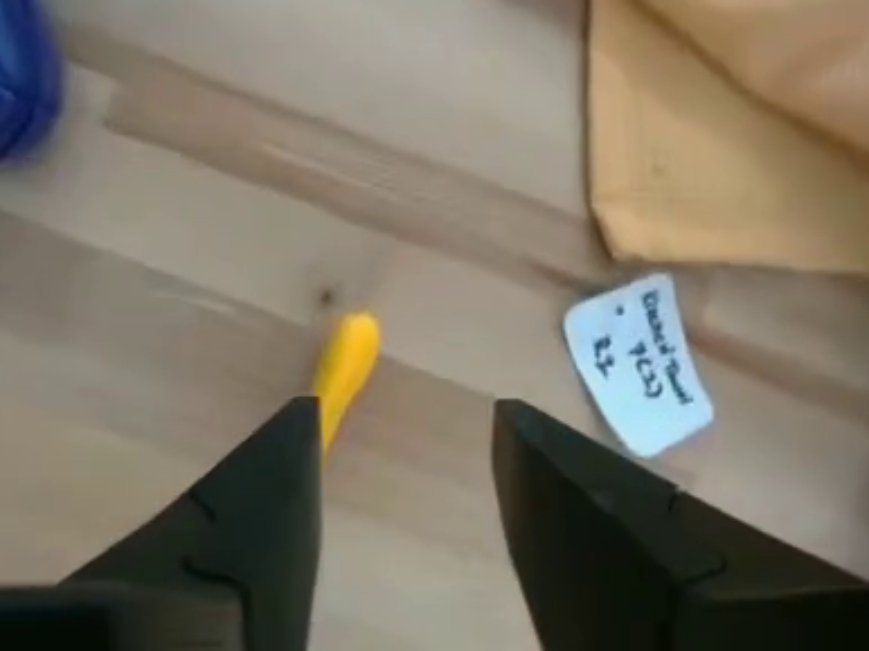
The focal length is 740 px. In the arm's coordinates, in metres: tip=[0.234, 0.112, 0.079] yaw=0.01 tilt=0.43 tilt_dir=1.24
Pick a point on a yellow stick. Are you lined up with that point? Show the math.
Yellow stick: pixel (343, 363)
Spot straight below the gripper: (345, 391)
Offset right in the picture: about -0.001 m
Offset up in the picture: about 0.007 m
Picture right, in the arm's axes = (cos(yaw), sin(yaw)) = (cos(0.01), sin(0.01)) = (1.000, 0.010)
Picture up, in the arm's axes = (-sin(yaw), cos(yaw)) = (-0.010, 1.000)
Move = offset right * picture right + offset up * picture up = -0.001 * (1.000, 0.010) + 0.007 * (-0.010, 1.000) = (-0.001, 0.007) m
New position = tip + move = (0.234, 0.112) + (-0.001, 0.007) = (0.233, 0.119) m
Length of the move = sqrt((-0.001)^2 + 0.007^2) = 0.007 m
Lined up (within 0.02 m)? 0.007 < 0.02, so yes
